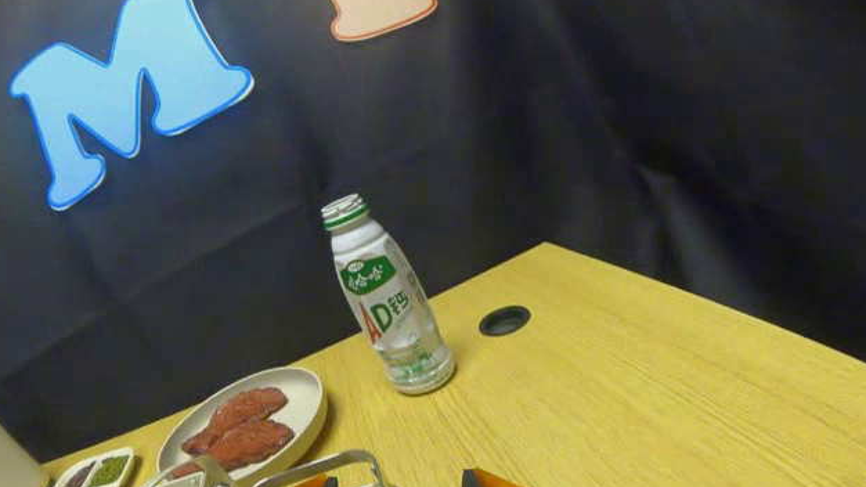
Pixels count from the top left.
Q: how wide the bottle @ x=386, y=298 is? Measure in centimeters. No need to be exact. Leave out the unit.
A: 6
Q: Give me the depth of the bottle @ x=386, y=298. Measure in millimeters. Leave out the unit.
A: 377
